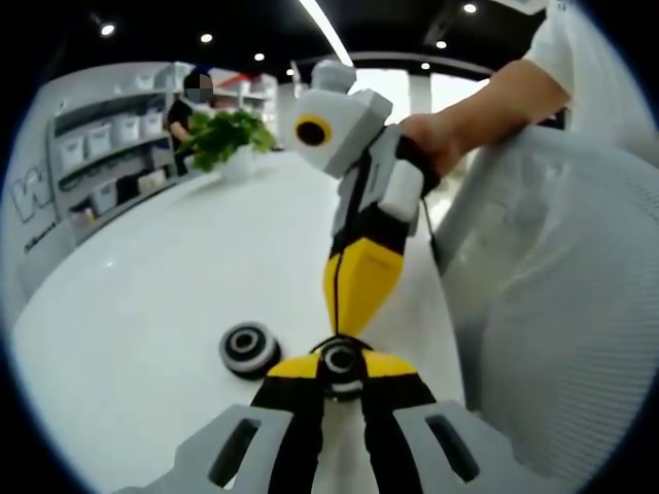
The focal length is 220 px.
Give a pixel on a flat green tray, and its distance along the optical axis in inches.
no flat green tray visible

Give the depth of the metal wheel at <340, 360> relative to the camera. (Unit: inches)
~4.8in

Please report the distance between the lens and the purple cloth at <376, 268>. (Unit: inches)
can't see any purple cloth

